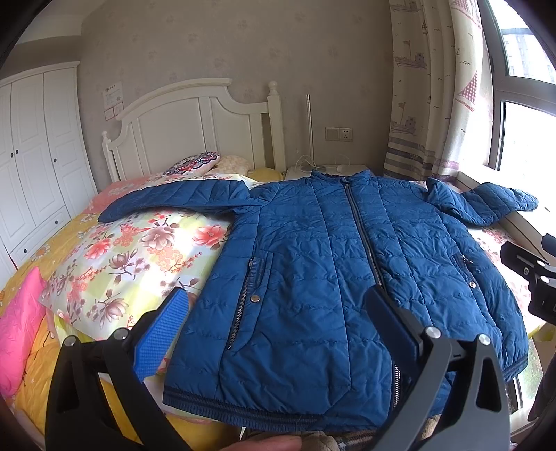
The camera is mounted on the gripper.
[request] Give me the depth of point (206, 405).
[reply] 15 cm
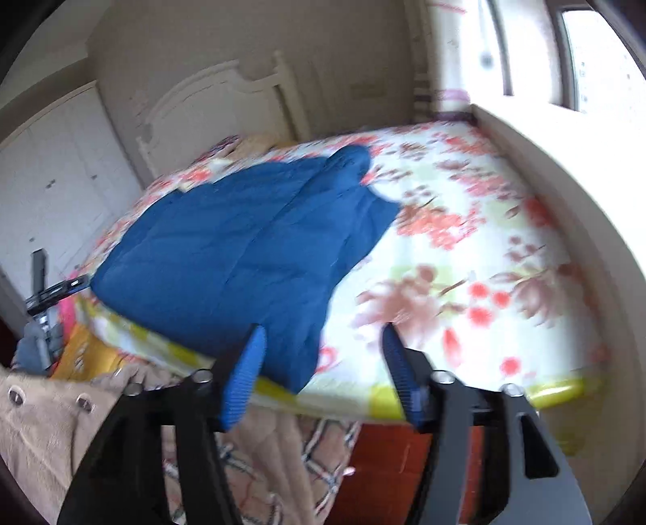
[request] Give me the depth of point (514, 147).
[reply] 29 cm
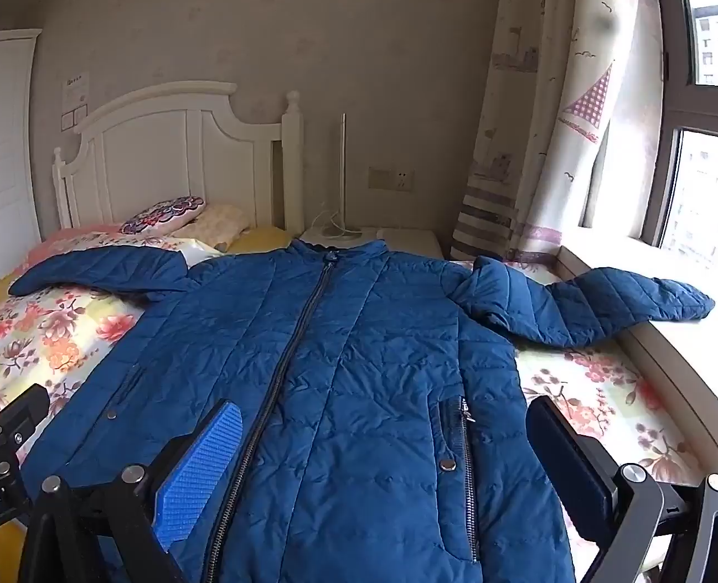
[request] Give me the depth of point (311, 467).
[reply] 24 cm
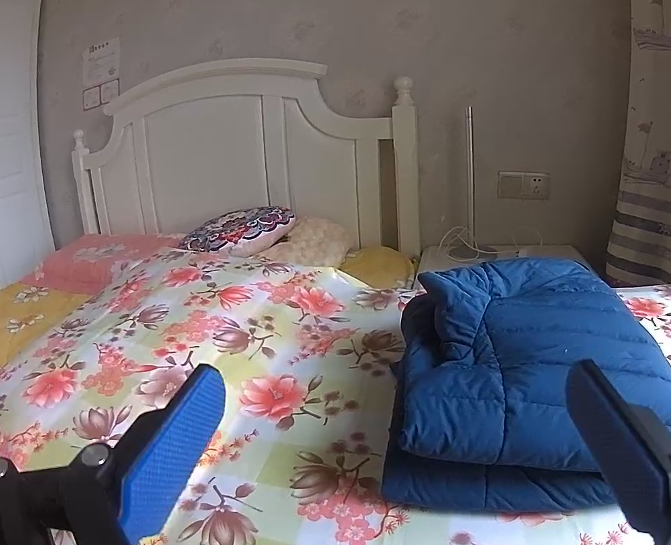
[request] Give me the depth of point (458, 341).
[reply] 36 cm
